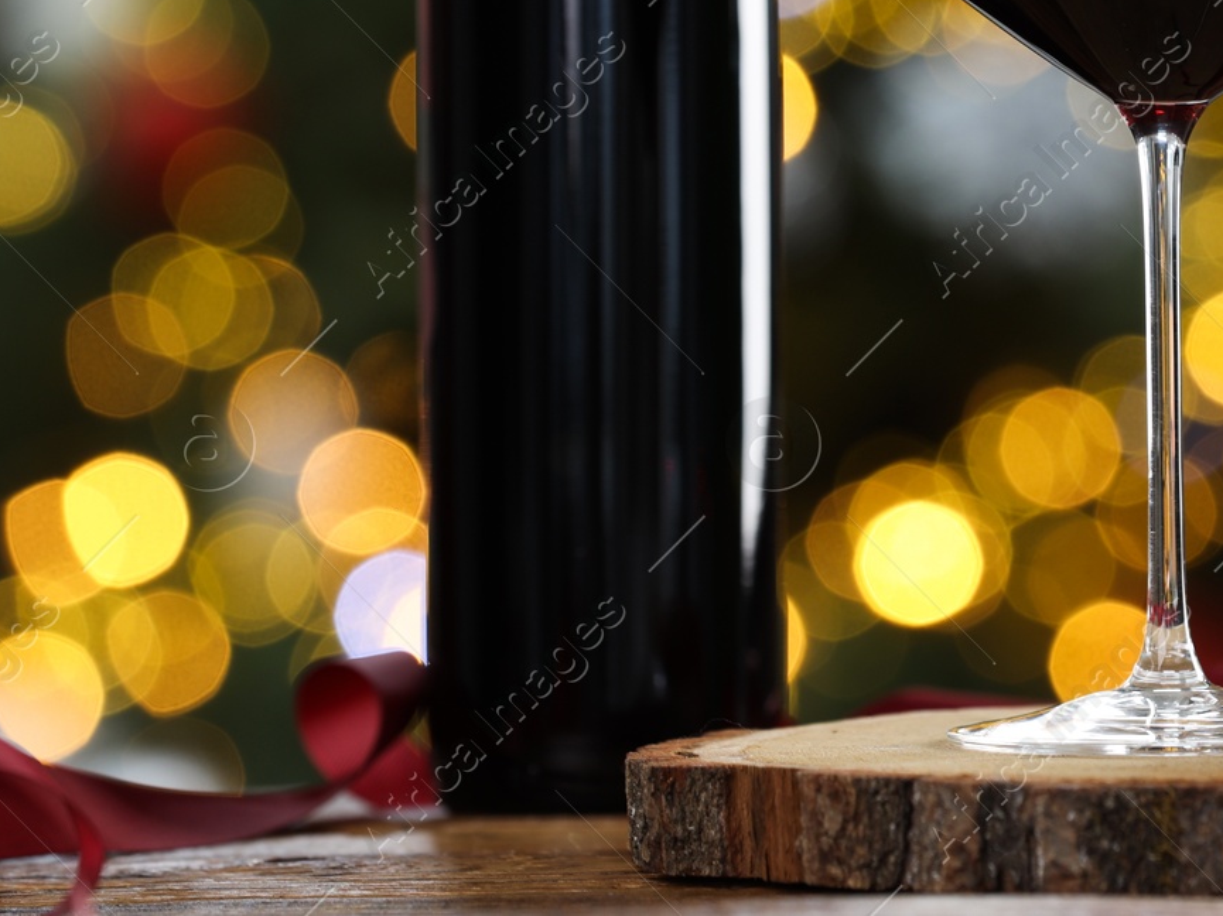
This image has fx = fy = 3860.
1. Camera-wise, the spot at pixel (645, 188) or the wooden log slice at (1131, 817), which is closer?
the wooden log slice at (1131, 817)
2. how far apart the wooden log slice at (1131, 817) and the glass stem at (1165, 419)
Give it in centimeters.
about 11.3 centimetres
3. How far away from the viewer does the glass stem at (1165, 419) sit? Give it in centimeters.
about 82.0 centimetres
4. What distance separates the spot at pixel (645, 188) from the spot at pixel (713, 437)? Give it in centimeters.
about 5.9 centimetres
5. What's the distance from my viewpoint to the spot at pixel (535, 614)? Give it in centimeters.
about 87.1 centimetres
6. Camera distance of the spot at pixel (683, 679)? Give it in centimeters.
about 87.7 centimetres
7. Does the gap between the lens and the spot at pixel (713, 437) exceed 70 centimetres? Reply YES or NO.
YES
